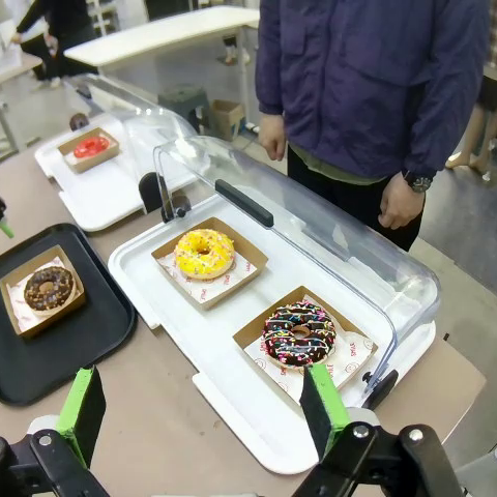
Seen from the camera, in which direction would pushing the yellow donut at (203,253) sideways first bring it nearer to the sprinkled donut at (300,331): left or right?
Right.

Suppose a robot labels objects in order along a horizontal pass, and the sprinkled donut at (300,331) gets an earlier label than the yellow donut at (203,253). Did it start at the right or left?
Right.

